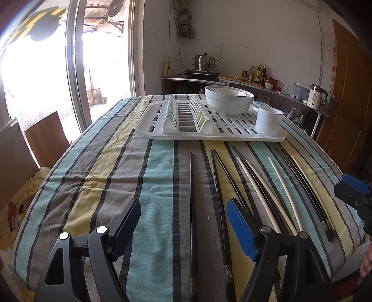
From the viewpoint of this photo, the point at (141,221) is 15.2 centimetres away.
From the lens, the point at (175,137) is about 27.3 centimetres away.
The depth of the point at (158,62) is 124.8 centimetres.
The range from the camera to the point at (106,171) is 21.5 centimetres.
